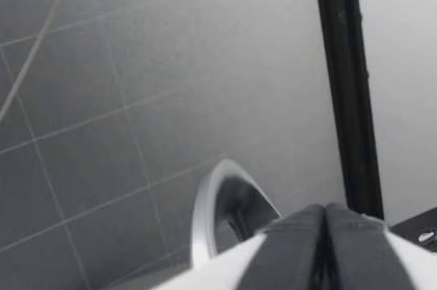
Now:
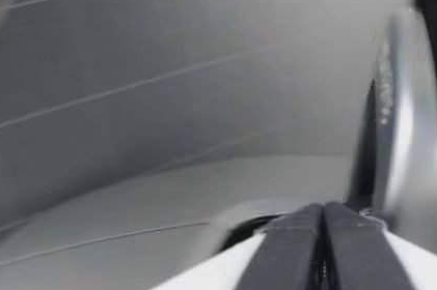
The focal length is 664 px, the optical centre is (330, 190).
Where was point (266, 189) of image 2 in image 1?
hidden
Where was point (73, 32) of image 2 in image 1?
[42, 171]
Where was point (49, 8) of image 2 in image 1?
[21, 154]
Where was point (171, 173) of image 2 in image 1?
[138, 279]
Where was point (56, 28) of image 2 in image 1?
[28, 169]
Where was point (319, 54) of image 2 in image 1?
[258, 158]
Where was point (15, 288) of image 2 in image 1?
out of view
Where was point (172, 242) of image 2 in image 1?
out of view
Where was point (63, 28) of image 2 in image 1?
[34, 169]
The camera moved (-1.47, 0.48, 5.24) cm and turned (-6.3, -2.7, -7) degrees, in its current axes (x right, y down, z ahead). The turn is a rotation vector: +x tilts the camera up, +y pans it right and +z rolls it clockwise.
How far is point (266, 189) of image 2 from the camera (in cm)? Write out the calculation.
Match in image 1: hidden, so can't triangulate
Depth ≈ 30.0 cm
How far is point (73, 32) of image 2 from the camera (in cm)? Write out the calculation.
Match in image 1: (42, 171)
Lens distortion: small
Without the rotation = (42, 171) rotated by (6.3, 2.7, 7) degrees = (84, 66)
Shift in y = 66 - 32 = 34 px
Pixels from centre = 66 - 190 = -124 px
Depth = (focal length * move down - pixels from centre * move ahead) / shift = (664 * 0.48 - (-124) * 5.24) / 34 = (318.72 - (-649.76)) / 34 = 968.48 / 34 = 28.5 cm
